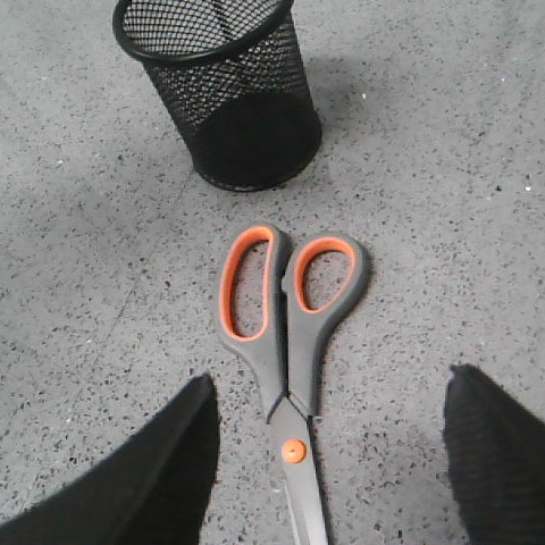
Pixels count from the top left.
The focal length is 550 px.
fingertips to the scissor handle at (310, 324), forward component along the gripper's pointing direction only in centimeters? Format: JSON
Answer: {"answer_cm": 13.4}
How much does the wrist need to advance for the fingertips to be even with the scissors in centimeters? Format: JSON
Answer: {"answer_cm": 12.6}
Looking at this frame, should the TCP go left to align with the scissor handle at (310, 324)? Format: JSON
Answer: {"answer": true}
What is the lateral distance, with direction, from the gripper tips to the scissors in centimeters? Format: JSON Positive means right.
Answer: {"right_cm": -2.4}
